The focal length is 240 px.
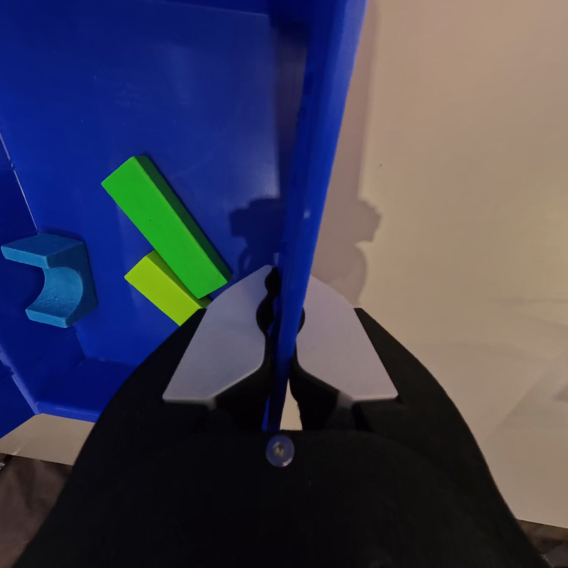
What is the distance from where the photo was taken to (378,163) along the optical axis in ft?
0.453

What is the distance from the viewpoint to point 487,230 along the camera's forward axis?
149 mm

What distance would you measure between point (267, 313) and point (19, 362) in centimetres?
22.2

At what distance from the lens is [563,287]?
16.1cm

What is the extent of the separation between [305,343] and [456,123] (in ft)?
0.464

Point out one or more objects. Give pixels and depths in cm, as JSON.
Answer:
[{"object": "long green bar", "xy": [166, 227], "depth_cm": 15.1}, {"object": "lime block", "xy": [166, 289], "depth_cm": 17.1}, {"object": "blue arch block", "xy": [58, 282], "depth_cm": 18.5}, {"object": "bin", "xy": [153, 77], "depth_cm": 12.9}]

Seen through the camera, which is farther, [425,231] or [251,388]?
[425,231]

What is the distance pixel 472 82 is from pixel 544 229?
0.097 meters

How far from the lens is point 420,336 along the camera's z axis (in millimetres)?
192

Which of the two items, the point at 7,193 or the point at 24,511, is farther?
the point at 24,511

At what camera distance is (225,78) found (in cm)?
12.6

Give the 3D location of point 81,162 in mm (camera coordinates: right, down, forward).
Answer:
(-131, -79, 154)

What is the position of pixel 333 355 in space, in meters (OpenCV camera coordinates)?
(0.016, 0.023, 0.077)

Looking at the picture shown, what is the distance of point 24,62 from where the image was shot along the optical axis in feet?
0.430

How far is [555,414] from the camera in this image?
24.6 centimetres

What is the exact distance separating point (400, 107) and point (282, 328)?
132 millimetres

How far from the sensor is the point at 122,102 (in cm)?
13.6

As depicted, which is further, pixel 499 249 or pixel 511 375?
pixel 511 375
